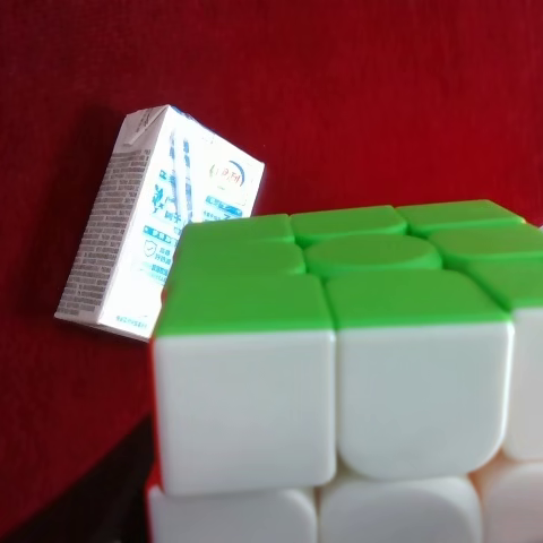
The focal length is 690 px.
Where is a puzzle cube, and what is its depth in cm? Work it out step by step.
Position in the image: (362, 509)
Opposite edges: (319, 507), (480, 507)
Size in the image = 480 - 319 = 161 px
True size ≈ 1.8 cm
Distance from the camera = focal length × true size / size in the image = 690 × 1.8 / 161 = 7.7 cm
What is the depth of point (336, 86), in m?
0.47
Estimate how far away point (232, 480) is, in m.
0.07
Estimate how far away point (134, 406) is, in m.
0.36
